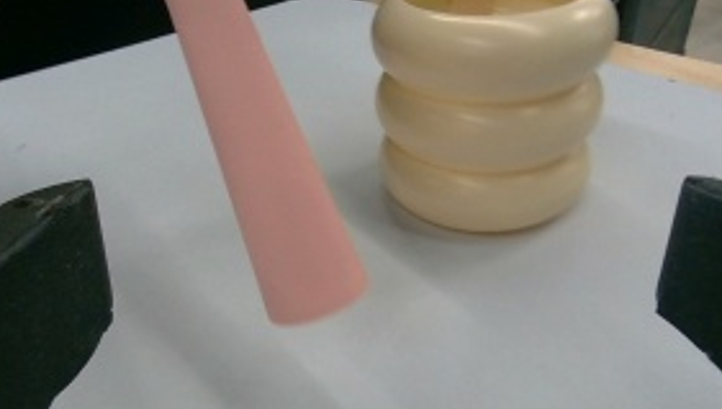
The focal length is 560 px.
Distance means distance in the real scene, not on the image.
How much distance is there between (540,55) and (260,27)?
0.400 meters

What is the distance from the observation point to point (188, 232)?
27.9 cm

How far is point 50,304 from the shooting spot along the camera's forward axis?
0.073 m

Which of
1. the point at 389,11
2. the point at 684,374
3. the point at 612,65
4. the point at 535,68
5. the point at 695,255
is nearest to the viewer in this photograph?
the point at 695,255

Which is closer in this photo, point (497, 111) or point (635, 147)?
point (497, 111)

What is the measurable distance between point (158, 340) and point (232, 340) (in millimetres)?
31

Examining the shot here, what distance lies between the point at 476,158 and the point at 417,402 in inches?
4.03

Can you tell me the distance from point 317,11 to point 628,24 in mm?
1235

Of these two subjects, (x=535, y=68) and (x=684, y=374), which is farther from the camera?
(x=535, y=68)

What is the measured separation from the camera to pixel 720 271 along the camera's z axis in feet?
0.258

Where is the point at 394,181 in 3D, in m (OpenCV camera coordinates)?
(0.016, -0.011, 0.270)

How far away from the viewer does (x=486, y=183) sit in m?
0.245

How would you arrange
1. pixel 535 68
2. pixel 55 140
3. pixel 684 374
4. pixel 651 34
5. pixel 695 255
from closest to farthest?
pixel 695 255 → pixel 684 374 → pixel 535 68 → pixel 55 140 → pixel 651 34

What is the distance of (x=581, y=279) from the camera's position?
9.25 inches

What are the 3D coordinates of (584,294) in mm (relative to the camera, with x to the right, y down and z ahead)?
(90, 36, 228)

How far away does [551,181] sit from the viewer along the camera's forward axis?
9.84 inches

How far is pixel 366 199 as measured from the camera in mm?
294

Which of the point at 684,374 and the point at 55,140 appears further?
the point at 55,140

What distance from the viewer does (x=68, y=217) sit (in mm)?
78

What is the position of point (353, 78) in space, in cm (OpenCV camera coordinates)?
(-0.6, -9.6, 43.0)

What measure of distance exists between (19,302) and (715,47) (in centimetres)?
272.1

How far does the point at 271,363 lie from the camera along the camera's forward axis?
0.208 m

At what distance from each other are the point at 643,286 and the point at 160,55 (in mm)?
443
